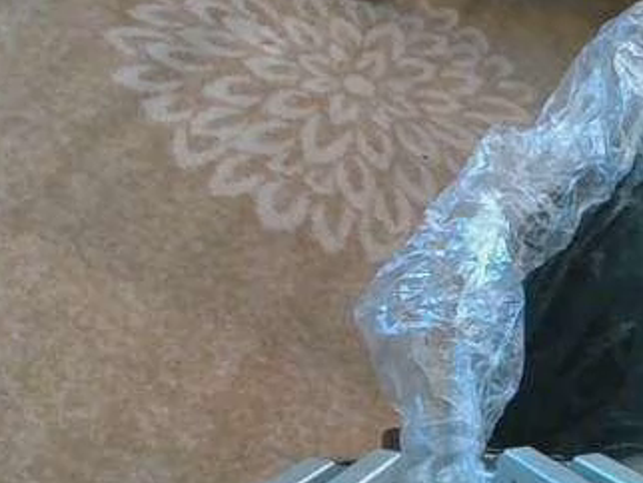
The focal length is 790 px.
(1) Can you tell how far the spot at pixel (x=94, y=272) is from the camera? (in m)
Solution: 0.551 m
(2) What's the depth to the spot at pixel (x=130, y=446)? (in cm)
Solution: 48.0 cm
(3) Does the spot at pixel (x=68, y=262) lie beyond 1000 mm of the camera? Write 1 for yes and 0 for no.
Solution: 0
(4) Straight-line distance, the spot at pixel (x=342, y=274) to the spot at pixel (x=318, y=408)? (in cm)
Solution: 12.1 cm
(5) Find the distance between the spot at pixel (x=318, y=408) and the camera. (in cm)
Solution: 53.4 cm
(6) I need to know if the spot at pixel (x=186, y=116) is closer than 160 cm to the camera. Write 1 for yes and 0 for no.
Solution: 1
